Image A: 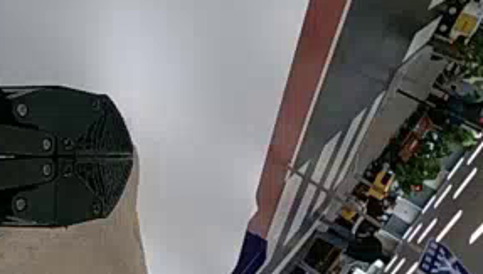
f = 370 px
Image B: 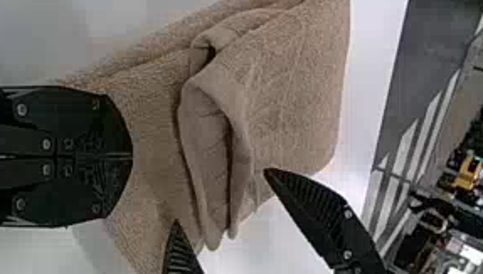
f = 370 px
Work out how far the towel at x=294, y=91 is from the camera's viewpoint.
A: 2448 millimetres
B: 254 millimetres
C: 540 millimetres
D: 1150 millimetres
B
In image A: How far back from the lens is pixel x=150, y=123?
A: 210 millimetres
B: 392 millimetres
B
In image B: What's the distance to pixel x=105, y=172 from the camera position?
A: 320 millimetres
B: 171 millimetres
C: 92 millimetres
B
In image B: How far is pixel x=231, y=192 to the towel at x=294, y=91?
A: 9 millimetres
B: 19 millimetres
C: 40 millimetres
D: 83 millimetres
D
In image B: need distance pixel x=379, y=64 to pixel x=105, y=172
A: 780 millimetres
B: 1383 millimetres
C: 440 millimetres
C
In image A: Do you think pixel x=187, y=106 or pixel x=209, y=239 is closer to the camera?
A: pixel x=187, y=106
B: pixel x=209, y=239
A
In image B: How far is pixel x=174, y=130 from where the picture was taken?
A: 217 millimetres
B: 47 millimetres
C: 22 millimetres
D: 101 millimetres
A
